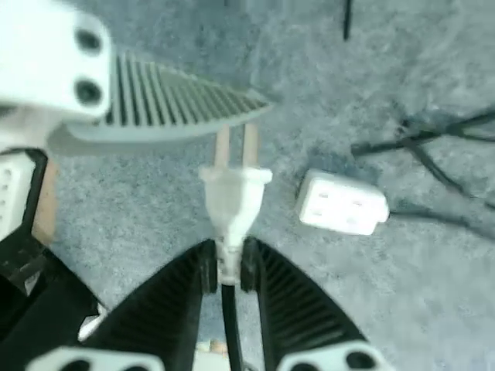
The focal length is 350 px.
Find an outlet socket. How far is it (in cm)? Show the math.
Position in the image: (342, 202)
Endpoints: (299, 194), (388, 216)
Size in pixels = sqrt((388 - 299)^2 + (216 - 194)^2) = 92 px
Actual size ≈ 5.6 cm
Distance from the camera = focal length * actual size / size in pixels = 350 * 5.6 / 92 = 21.3 cm
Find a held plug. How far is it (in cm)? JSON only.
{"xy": [233, 194], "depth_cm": 12.9}
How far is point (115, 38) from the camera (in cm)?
18.9
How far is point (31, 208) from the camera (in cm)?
22.4
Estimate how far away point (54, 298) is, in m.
0.230
